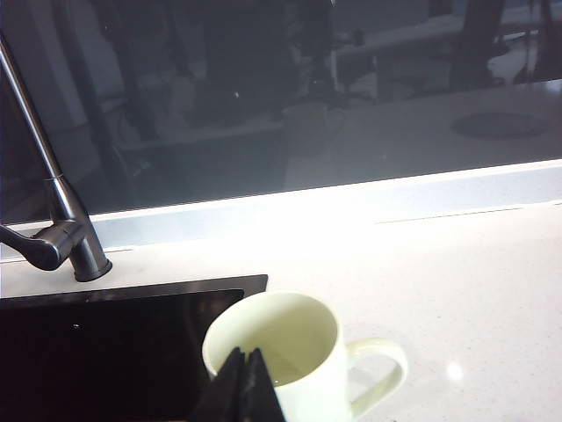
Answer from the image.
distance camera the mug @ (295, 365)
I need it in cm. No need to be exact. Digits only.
30
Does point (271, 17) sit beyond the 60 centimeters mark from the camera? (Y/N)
N
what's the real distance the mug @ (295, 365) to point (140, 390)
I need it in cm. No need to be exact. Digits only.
14
